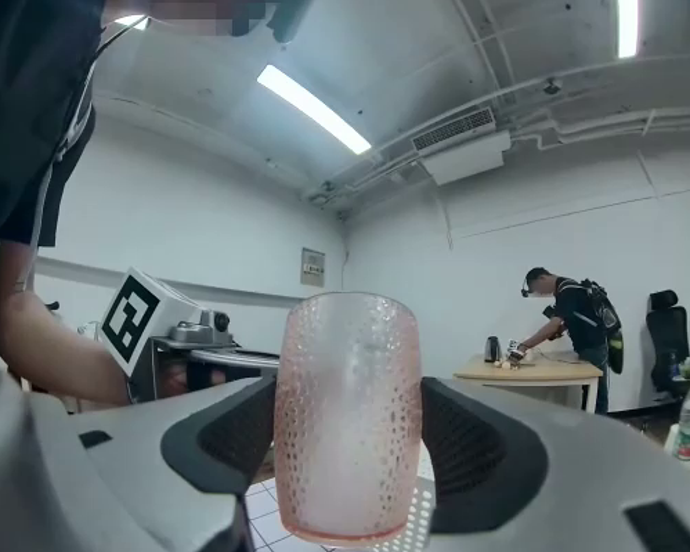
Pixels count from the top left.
From the viewpoint of this photo, point (371,154) is 2.3 m away.
Weighing point (504,354) against point (268,288) for camera distance, the nearer is point (504,354).
The 3D distance between point (504,354) and point (371,154) comes to 2.7 m.
The scene depth at point (484,109) is 1.5 m.
